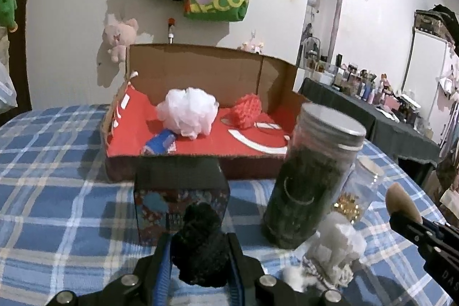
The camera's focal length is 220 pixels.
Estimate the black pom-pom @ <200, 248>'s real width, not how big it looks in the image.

29 millimeters

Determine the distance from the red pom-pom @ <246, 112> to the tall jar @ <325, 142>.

272 millimeters

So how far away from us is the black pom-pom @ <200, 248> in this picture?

104 millimeters

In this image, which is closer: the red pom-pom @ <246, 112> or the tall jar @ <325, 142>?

the tall jar

